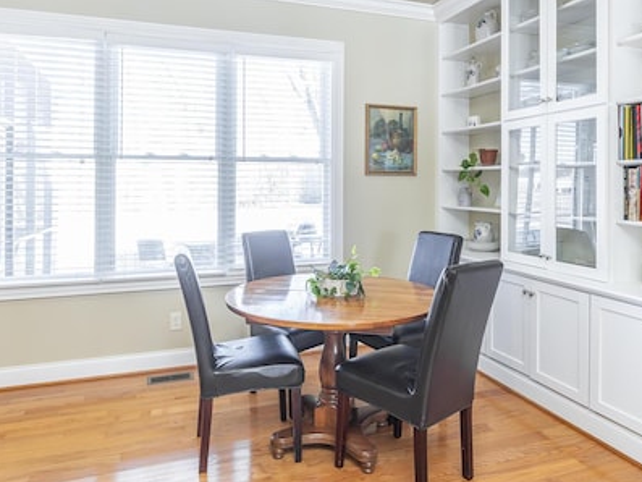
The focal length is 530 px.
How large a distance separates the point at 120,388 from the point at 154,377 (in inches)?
9.5

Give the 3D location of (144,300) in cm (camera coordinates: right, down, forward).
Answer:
(-121, 40, 368)

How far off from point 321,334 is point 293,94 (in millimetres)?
1843

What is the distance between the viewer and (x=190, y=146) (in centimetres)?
368

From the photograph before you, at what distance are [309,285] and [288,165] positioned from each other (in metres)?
1.44

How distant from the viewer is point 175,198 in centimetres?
368

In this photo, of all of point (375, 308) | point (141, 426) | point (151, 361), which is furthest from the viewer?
point (151, 361)

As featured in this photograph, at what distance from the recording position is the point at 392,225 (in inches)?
167

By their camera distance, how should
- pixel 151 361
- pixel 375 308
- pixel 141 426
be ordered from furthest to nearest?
pixel 151 361 → pixel 141 426 → pixel 375 308

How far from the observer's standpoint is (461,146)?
4279 millimetres

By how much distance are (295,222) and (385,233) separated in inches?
29.9

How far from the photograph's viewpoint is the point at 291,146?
12.9 ft

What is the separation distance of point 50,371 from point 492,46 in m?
3.79

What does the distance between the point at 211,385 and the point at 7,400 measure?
5.58 feet

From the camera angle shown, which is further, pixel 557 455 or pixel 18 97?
pixel 18 97

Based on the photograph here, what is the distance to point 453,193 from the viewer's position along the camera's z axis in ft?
14.0

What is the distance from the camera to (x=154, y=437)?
9.16ft

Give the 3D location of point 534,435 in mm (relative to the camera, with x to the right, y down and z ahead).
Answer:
(1122, 1017, 2803)

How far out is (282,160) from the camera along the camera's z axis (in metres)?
3.91

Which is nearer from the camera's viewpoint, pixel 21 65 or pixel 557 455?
pixel 557 455

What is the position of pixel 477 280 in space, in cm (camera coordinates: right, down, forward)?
(62, 15, 209)

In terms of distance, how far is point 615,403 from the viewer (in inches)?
103

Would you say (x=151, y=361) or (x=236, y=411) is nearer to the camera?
(x=236, y=411)
